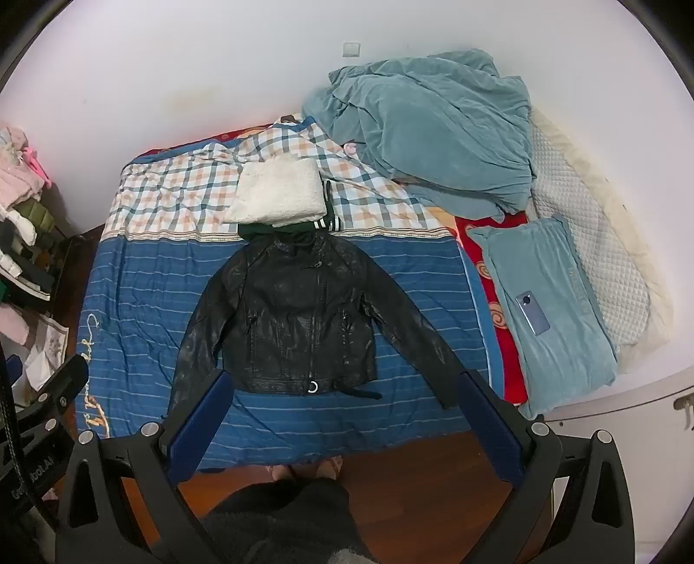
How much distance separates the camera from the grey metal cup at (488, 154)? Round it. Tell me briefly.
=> This photo doesn't show any grey metal cup.
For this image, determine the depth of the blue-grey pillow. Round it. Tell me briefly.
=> Looks like 69 centimetres.
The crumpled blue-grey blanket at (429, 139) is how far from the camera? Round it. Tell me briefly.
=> About 77 centimetres from the camera.
